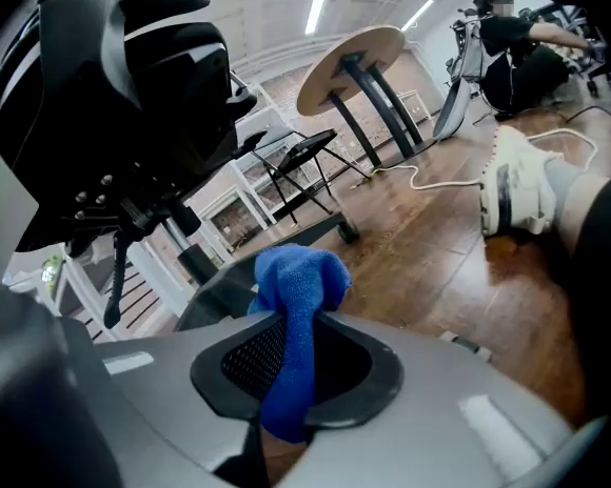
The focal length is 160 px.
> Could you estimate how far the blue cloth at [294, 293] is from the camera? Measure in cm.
9.7
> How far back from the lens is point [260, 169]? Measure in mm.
2511
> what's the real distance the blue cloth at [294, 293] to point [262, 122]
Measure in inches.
110.5
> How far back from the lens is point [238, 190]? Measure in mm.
1990
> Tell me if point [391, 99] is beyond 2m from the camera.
No.
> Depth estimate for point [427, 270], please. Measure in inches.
8.5
